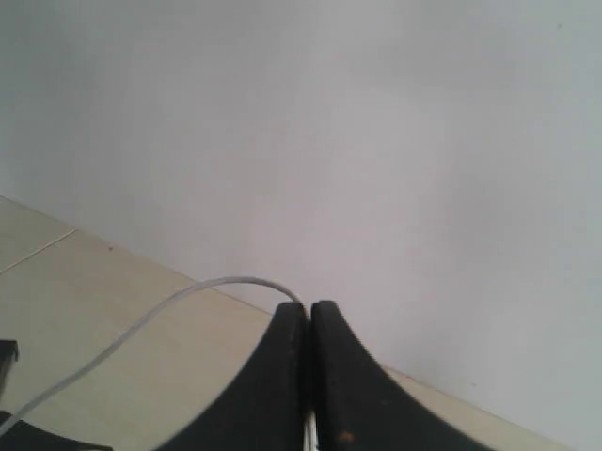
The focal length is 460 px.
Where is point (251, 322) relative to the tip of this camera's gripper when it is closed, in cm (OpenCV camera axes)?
(-8.5, 16.8, 69.0)

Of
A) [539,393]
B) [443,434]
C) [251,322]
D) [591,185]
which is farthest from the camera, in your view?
[251,322]

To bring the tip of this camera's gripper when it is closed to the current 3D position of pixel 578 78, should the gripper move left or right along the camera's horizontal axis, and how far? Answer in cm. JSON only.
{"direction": "right", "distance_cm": 24.3}

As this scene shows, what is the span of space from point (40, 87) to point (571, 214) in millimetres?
866

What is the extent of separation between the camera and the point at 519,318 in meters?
0.561

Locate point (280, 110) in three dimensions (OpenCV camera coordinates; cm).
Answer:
(-2.4, -12.5, 59.4)

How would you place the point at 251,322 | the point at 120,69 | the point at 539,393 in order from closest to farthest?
the point at 539,393
the point at 120,69
the point at 251,322

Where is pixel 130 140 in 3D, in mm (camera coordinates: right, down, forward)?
(-287, -114, 792)

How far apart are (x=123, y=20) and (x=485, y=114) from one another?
507 mm

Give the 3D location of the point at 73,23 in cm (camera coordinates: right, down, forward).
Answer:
(-34.8, -28.3, 72.2)

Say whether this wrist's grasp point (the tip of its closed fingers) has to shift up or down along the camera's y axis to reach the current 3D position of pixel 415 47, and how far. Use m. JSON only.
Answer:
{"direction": "up", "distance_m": 0.196}

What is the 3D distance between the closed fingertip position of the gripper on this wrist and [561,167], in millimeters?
426

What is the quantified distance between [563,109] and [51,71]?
0.788 metres

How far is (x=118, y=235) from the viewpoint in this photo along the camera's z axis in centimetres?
96.8

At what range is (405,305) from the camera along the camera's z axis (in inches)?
25.43

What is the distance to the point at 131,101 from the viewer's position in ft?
2.432

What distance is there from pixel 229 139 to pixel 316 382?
0.592m

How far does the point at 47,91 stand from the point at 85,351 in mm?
467

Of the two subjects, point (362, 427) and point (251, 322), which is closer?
point (362, 427)

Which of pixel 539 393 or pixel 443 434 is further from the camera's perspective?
pixel 539 393

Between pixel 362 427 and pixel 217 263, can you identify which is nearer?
pixel 362 427

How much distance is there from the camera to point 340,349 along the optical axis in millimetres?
91

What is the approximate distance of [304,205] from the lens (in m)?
0.653

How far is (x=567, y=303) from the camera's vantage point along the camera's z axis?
0.520 meters

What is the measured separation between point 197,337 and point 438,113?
53.3 cm

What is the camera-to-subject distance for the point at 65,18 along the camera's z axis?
2.382 feet

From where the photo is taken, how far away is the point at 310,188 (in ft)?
2.071
